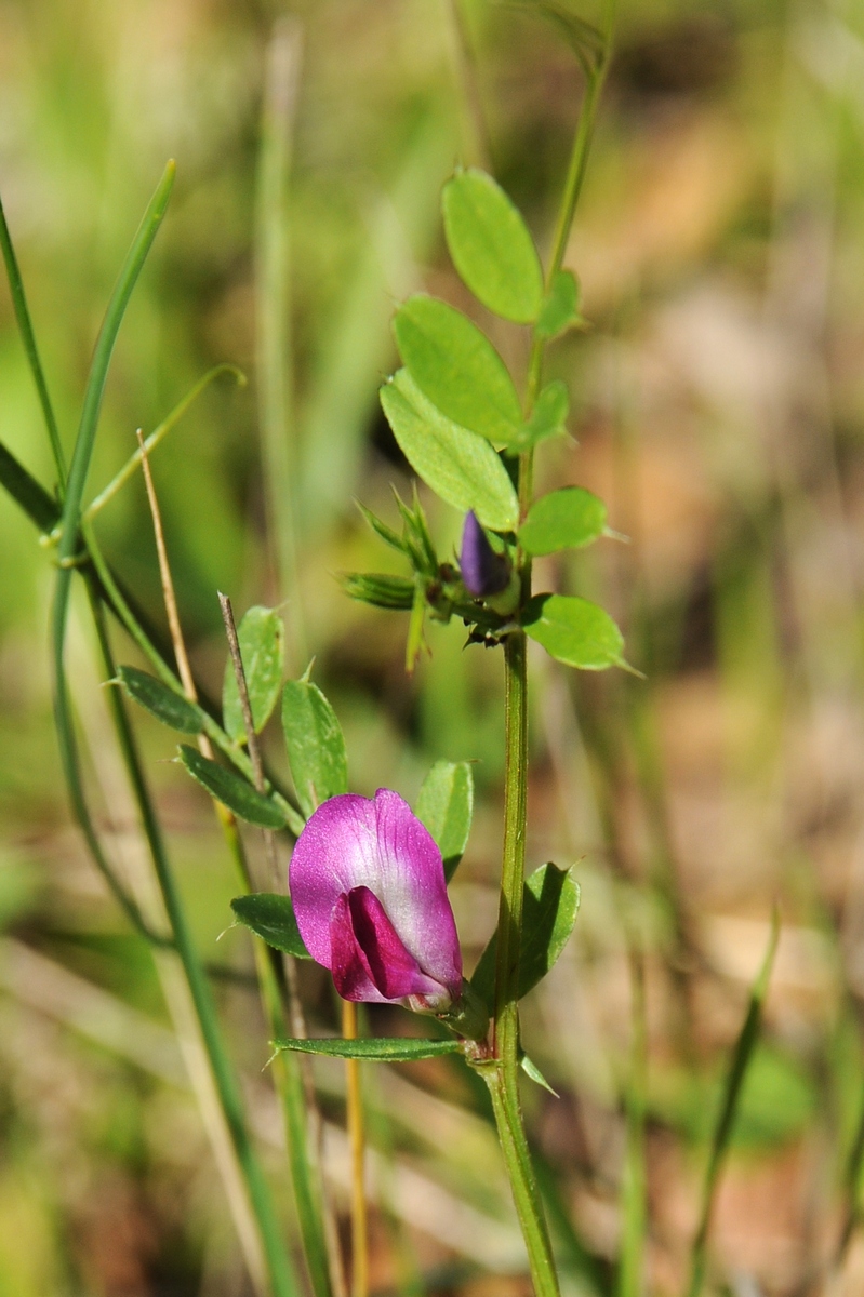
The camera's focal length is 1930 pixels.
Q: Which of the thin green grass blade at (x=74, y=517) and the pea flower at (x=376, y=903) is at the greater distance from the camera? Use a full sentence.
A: Out of the thin green grass blade at (x=74, y=517) and the pea flower at (x=376, y=903), the one further from the camera is the thin green grass blade.
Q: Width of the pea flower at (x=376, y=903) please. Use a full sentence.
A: The estimated width of the pea flower at (x=376, y=903) is 0.013 m.
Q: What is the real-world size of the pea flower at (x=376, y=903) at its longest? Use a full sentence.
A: The estimated length of the pea flower at (x=376, y=903) is 0.019 m.
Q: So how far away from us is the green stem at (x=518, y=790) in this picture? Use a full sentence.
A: The z-distance from the camera to the green stem at (x=518, y=790) is 0.163 m.
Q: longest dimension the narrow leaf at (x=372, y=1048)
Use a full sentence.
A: The span of the narrow leaf at (x=372, y=1048) along its longest direction is 0.016 m.
